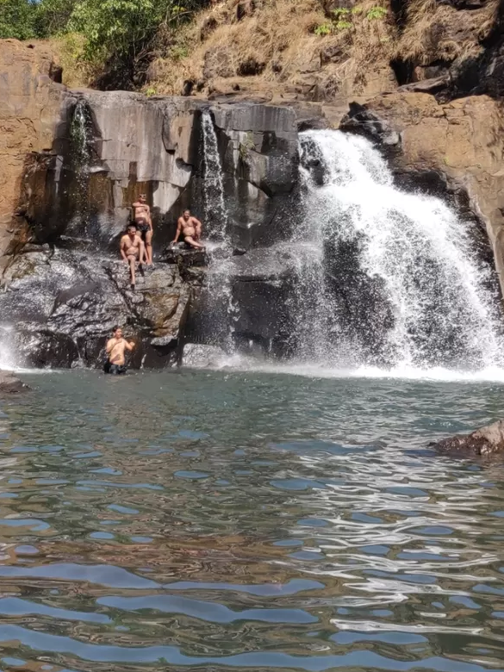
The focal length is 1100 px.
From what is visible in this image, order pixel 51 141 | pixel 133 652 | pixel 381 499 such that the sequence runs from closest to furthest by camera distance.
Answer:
1. pixel 133 652
2. pixel 381 499
3. pixel 51 141

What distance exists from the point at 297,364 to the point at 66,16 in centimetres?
2325

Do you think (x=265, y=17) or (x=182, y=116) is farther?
(x=265, y=17)

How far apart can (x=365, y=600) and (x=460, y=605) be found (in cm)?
46

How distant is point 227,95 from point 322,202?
776cm

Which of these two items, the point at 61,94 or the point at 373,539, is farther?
the point at 61,94

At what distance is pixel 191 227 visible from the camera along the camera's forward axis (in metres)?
23.2

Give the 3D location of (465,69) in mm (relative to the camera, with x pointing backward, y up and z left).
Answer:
(-27801, 6716, -5363)

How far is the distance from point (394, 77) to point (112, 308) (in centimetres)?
1289

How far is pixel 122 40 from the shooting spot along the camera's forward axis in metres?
34.9

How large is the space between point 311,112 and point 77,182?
6018mm

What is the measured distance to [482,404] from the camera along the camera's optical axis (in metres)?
15.0

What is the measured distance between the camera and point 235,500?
8.06 metres

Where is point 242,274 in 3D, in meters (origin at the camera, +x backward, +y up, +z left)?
(-22.42, 1.26, 0.20)

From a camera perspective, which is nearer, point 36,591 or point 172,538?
point 36,591

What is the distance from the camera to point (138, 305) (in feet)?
70.0

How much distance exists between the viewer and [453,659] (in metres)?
4.97

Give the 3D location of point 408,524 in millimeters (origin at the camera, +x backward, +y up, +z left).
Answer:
(-7400, -1187, -989)

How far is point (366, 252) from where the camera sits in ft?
75.1

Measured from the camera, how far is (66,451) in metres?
10.2

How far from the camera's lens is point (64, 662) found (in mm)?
4714

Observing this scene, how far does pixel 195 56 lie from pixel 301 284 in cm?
1464

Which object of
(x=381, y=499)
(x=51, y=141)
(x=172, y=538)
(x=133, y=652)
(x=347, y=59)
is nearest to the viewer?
(x=133, y=652)
